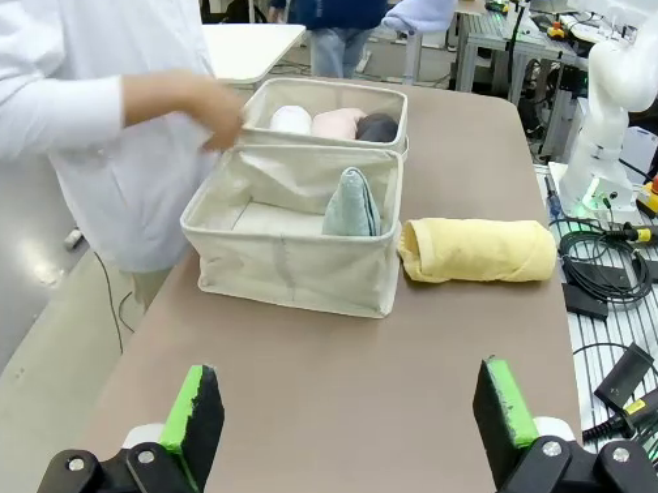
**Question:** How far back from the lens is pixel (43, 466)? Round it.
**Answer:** ~124 cm

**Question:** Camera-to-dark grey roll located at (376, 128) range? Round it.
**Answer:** ~85 cm

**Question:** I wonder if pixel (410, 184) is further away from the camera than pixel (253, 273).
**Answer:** yes

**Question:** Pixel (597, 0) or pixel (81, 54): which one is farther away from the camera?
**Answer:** pixel (597, 0)

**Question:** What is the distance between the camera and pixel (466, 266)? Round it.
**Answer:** ~66 cm

